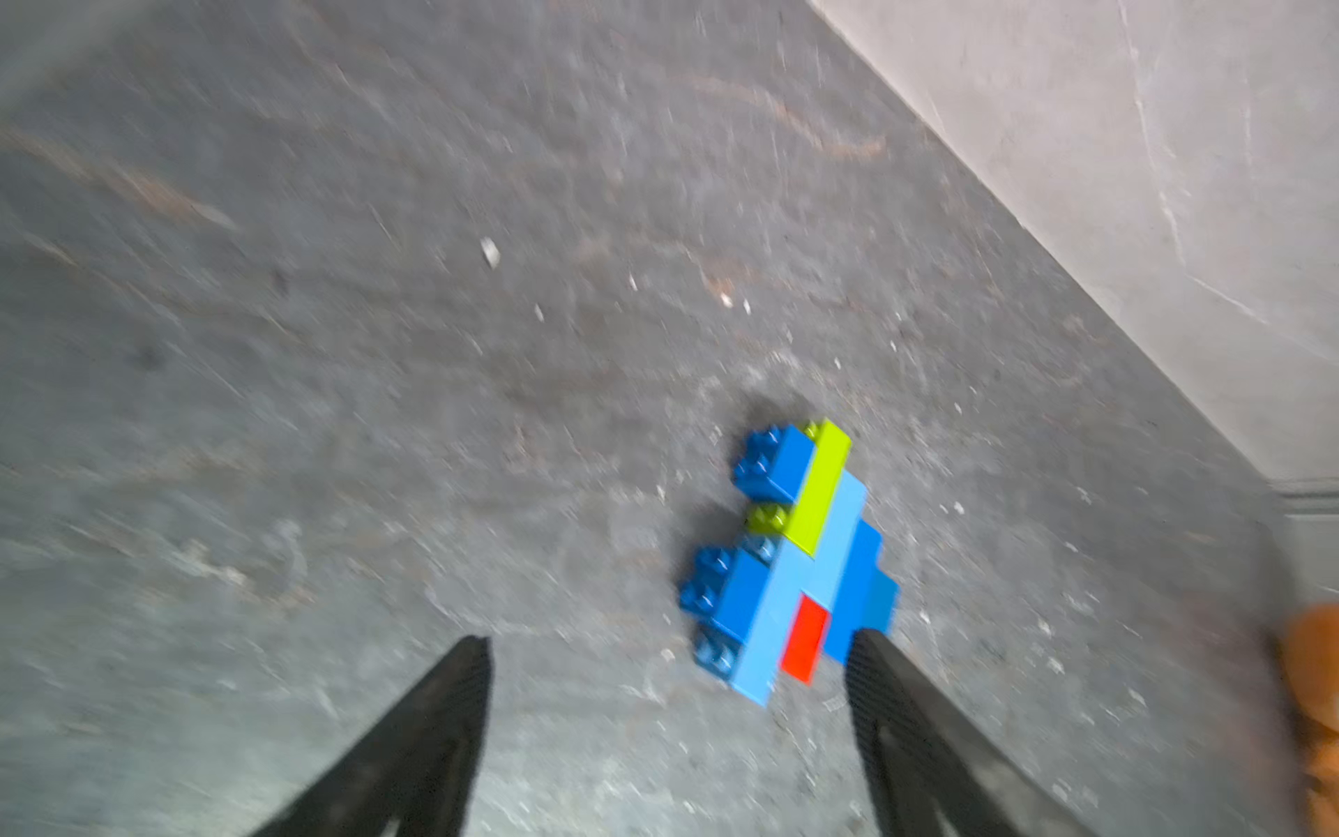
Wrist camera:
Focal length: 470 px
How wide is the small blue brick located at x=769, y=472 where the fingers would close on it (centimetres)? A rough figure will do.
3 centimeters
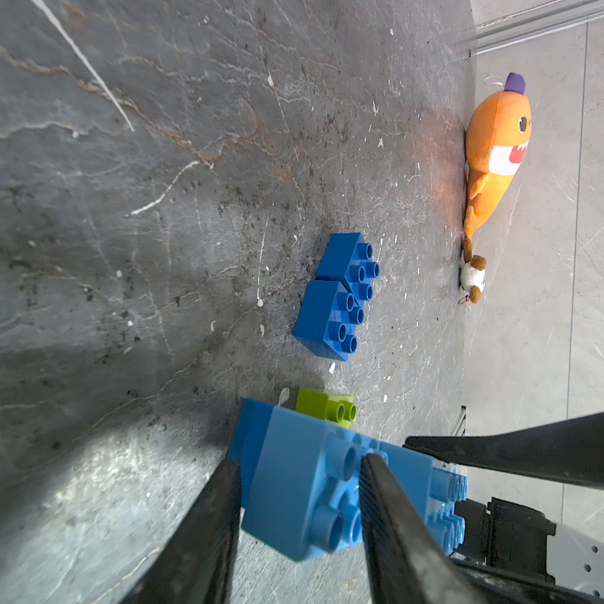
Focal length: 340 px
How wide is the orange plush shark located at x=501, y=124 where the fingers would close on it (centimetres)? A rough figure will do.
8 centimeters
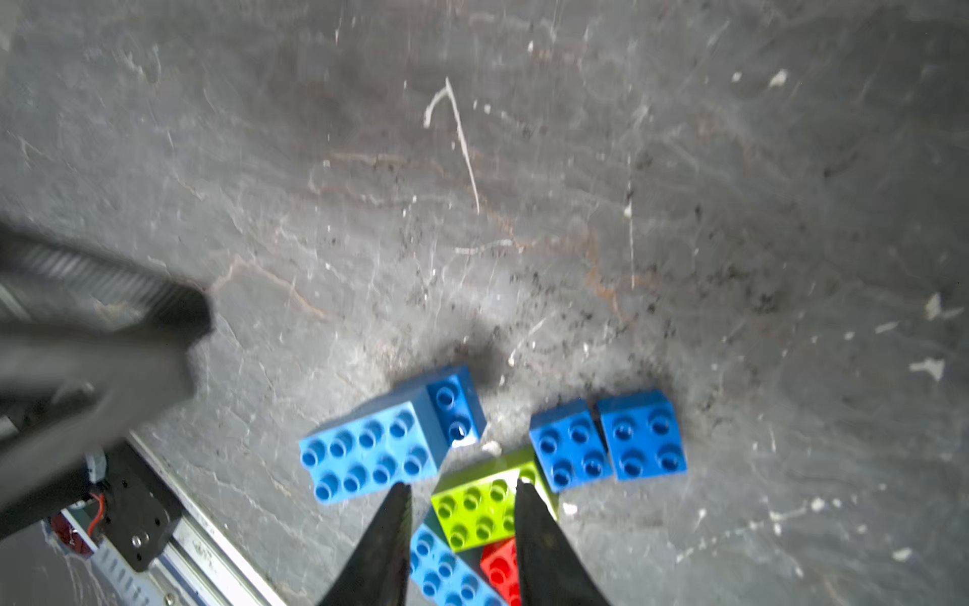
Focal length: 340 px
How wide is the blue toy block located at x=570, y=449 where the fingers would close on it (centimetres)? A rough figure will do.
3 centimeters
